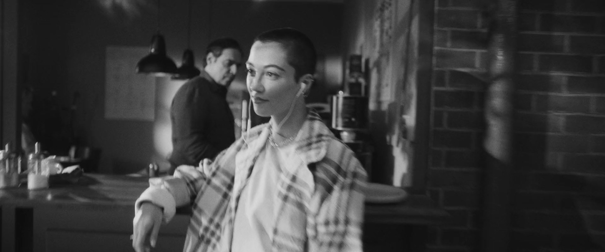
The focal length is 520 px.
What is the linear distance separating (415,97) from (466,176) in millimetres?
385

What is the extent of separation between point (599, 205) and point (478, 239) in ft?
1.61

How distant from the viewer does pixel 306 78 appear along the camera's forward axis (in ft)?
4.24

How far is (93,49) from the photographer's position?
679 centimetres

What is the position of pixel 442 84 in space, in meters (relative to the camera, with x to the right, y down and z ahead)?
(0.57, -0.17, 2.10)

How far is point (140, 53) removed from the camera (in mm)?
6820

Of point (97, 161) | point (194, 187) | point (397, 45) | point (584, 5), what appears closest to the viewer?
point (194, 187)

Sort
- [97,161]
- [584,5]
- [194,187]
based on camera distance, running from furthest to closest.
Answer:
[97,161], [584,5], [194,187]

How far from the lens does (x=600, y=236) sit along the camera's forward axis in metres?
2.10

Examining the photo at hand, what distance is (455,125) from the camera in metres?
2.11

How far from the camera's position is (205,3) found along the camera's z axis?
6.81 meters

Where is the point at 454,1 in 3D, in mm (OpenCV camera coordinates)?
(613, -504, 2082)

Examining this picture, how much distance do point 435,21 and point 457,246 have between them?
0.94 meters

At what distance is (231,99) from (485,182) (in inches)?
193

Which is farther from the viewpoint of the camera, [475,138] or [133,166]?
[133,166]

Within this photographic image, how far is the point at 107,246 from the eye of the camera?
220 cm

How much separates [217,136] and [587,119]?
1.78m

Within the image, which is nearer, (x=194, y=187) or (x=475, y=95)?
(x=194, y=187)

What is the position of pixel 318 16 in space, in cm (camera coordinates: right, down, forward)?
(21, -145, 678)

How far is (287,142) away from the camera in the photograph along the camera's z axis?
1309 mm

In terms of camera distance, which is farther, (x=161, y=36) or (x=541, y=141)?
(x=161, y=36)

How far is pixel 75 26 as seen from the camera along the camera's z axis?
6.77 meters

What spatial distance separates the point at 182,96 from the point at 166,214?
1527 millimetres
